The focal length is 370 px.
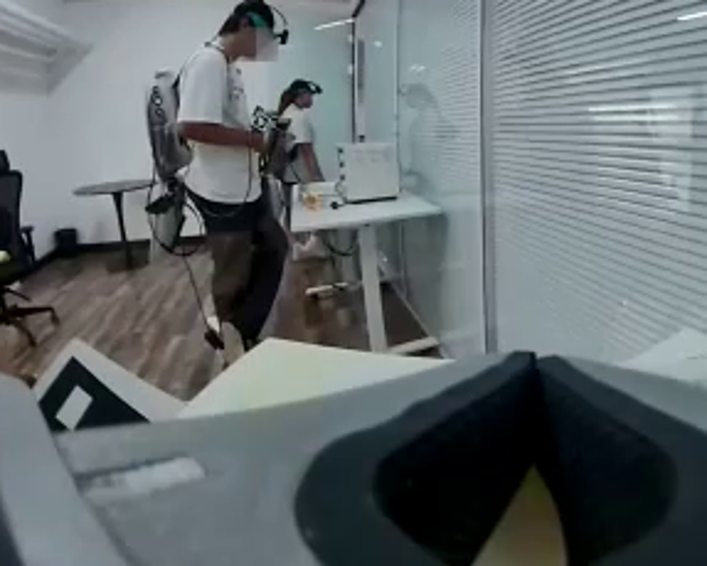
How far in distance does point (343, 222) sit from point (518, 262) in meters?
0.708

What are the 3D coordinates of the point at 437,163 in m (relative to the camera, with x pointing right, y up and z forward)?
(0.315, 0.473, 1.435)

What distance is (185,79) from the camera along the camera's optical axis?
1.412 metres

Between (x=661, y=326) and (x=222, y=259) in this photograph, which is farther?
(x=222, y=259)

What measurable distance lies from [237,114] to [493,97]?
1105 mm

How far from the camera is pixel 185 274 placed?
9.899ft

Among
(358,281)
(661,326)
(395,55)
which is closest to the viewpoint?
(661,326)

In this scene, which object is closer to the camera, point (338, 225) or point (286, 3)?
point (338, 225)

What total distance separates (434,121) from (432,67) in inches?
9.03

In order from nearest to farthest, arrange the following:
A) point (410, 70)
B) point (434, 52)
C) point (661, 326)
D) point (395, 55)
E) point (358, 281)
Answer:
point (661, 326), point (434, 52), point (410, 70), point (395, 55), point (358, 281)

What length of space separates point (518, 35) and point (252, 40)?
1.175 m

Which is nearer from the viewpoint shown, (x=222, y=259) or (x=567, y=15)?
(x=567, y=15)

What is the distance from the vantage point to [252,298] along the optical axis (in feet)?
6.127

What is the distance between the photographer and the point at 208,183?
5.283 feet

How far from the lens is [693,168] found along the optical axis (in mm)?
383

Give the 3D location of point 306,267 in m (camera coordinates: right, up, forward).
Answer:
(-0.344, 0.113, 2.956)

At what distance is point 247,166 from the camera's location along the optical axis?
63.01 inches

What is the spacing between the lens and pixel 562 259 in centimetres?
78.2

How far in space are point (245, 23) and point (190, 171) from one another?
2.123 ft

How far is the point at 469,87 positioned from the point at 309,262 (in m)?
2.142

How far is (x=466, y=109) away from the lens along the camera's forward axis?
109.5 cm

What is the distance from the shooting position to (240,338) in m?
1.918

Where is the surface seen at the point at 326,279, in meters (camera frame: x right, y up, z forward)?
(-0.183, 0.024, 2.712)
